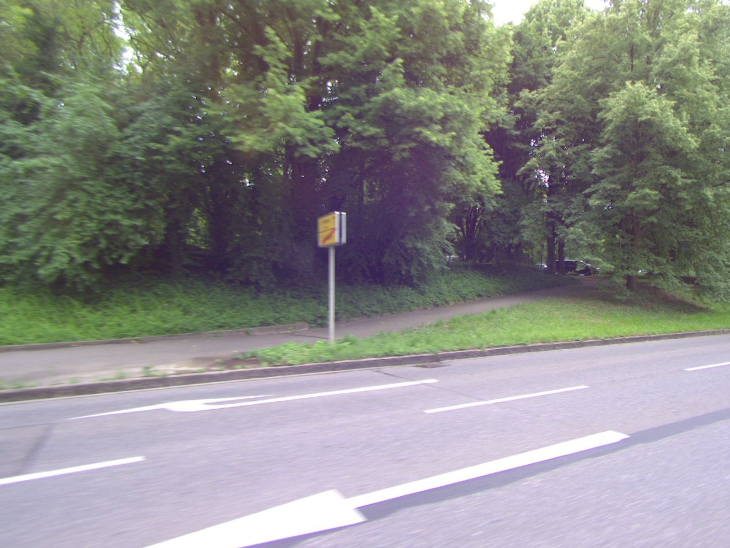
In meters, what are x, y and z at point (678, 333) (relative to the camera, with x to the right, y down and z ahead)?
(9.34, 1.72, 12.94)

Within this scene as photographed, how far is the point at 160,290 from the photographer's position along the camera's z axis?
1271 cm

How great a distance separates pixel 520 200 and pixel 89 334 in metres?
19.5

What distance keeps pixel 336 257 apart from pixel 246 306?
211 inches

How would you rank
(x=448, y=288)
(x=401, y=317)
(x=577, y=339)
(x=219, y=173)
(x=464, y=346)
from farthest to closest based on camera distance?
(x=448, y=288) > (x=219, y=173) > (x=401, y=317) > (x=577, y=339) > (x=464, y=346)

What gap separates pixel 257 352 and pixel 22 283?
6.91 metres

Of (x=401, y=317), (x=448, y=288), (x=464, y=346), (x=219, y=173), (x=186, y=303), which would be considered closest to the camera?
(x=464, y=346)

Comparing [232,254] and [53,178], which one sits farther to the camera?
[232,254]

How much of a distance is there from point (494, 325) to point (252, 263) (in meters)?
7.51

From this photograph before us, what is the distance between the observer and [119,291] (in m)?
12.0

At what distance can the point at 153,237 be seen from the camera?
13.6 meters

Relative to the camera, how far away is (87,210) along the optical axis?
10546mm

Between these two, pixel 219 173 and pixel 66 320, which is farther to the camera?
pixel 219 173

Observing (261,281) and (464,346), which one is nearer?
(464,346)

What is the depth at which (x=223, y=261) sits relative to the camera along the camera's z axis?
15.9 metres

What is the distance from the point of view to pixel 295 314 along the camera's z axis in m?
13.4

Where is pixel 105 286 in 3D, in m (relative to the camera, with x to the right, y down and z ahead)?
(-6.88, 0.33, 12.35)

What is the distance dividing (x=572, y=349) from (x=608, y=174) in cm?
1049

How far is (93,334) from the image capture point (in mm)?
9902

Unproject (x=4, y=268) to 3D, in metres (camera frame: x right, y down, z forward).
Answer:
(-8.54, -0.12, 11.17)

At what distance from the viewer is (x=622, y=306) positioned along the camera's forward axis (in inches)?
696

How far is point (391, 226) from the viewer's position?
16.9 meters

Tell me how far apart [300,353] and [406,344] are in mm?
2294
